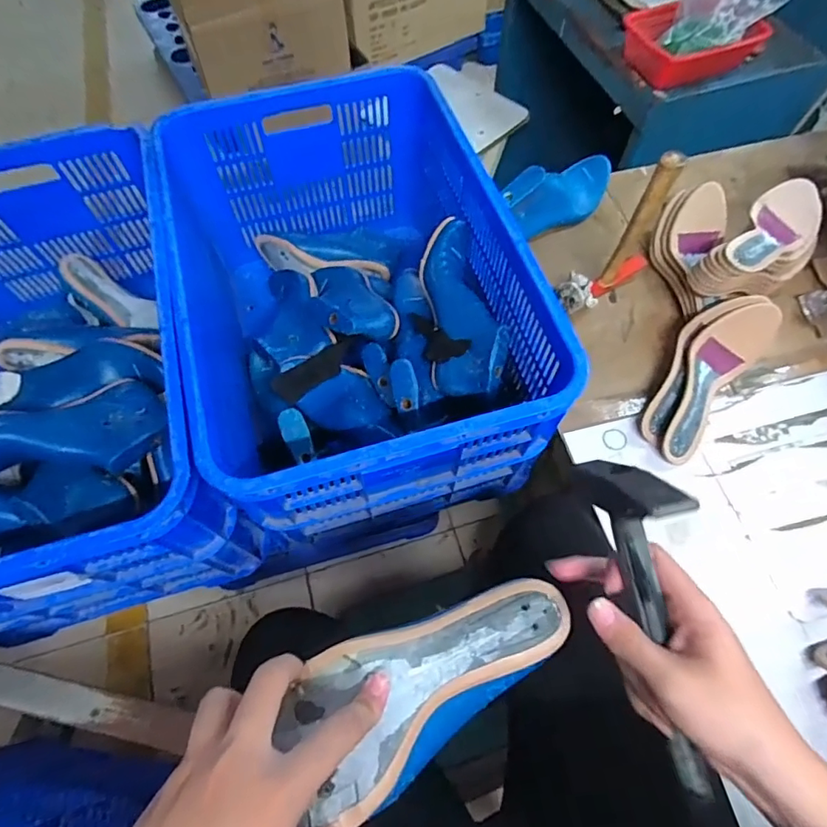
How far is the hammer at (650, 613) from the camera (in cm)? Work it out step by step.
Opposite edges: (587, 461), (711, 797)
Real size parallel to the image plane ~ 22.9 cm
Size in the image = sqrt((711 - 587)**2 + (797 - 461)**2) = 358 px
Focal length ~ 520 px
Depth = focal length * real size / size in the image = 520 * 22.9 / 358 = 33.3 cm
